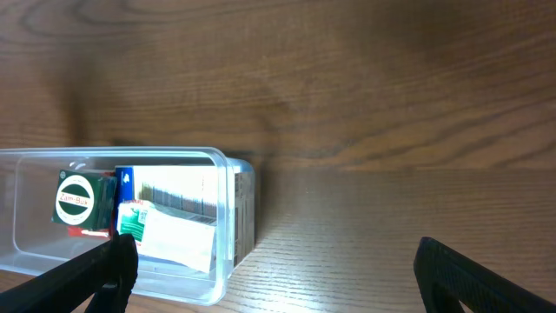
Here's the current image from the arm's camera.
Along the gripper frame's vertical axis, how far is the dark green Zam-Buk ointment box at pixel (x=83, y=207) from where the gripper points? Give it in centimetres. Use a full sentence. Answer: The up/down offset of the dark green Zam-Buk ointment box at pixel (x=83, y=207) from the tool axis, in the gripper's own frame, is 11 centimetres down.
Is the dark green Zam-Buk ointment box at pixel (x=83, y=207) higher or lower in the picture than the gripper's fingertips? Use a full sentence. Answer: The dark green Zam-Buk ointment box at pixel (x=83, y=207) is higher in the picture.
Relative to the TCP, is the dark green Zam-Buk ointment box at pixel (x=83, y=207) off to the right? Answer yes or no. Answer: No.
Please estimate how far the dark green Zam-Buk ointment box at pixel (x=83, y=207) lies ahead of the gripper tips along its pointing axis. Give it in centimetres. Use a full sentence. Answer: The axial distance from the jaws to the dark green Zam-Buk ointment box at pixel (x=83, y=207) is 19 centimetres.
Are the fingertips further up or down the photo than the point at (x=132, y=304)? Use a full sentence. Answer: The fingertips are further up in the photo.
